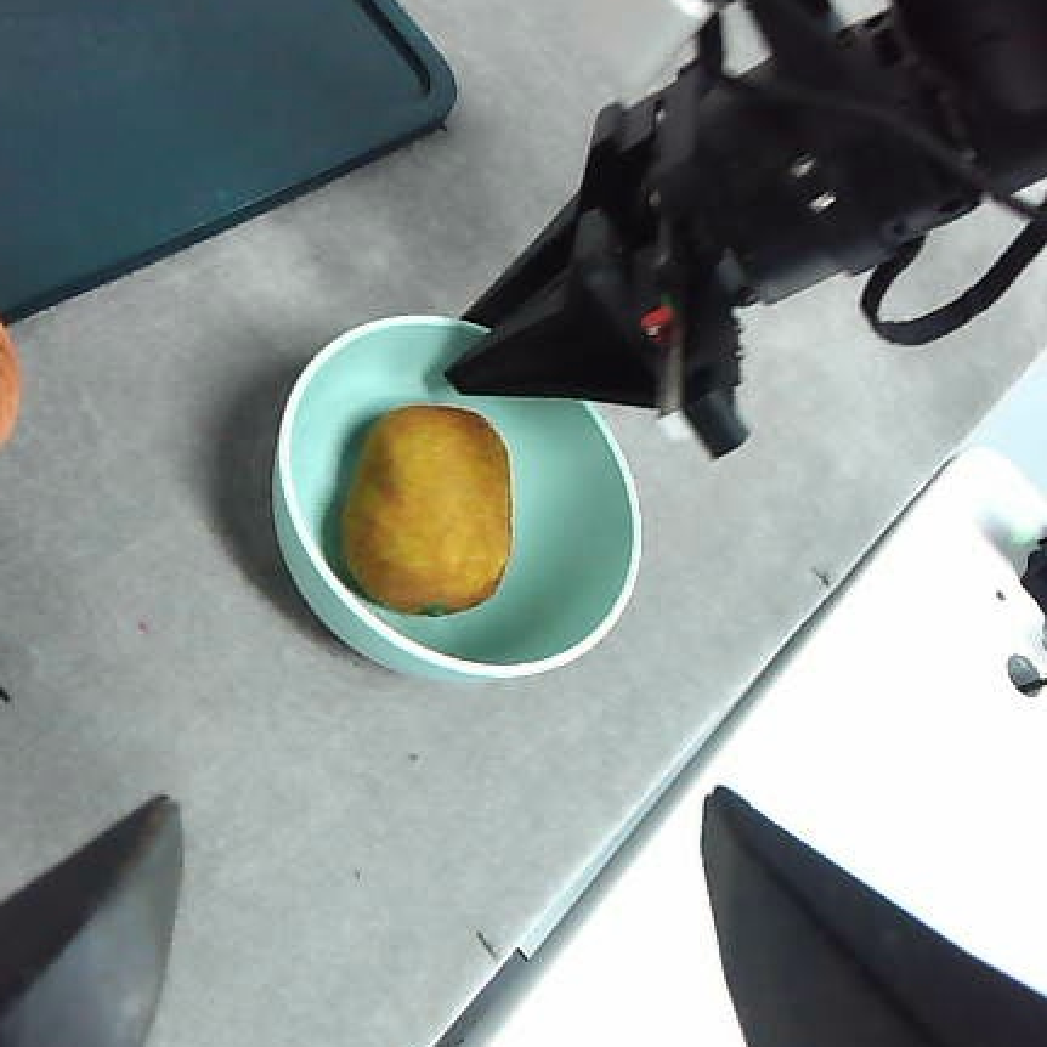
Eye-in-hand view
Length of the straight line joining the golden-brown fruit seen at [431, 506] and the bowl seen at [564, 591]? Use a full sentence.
The 3D distance between the golden-brown fruit seen at [431, 506] and the bowl seen at [564, 591] comes to 56 millimeters.

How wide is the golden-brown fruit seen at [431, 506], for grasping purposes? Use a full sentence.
A grasp on the golden-brown fruit seen at [431, 506] requires a jaw opening of about 52 millimeters.

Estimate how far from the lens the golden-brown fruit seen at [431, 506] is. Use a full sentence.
The depth of the golden-brown fruit seen at [431, 506] is 336 millimeters.

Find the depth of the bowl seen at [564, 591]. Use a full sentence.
From the viewpoint of this photo, the bowl seen at [564, 591] is 359 millimeters away.

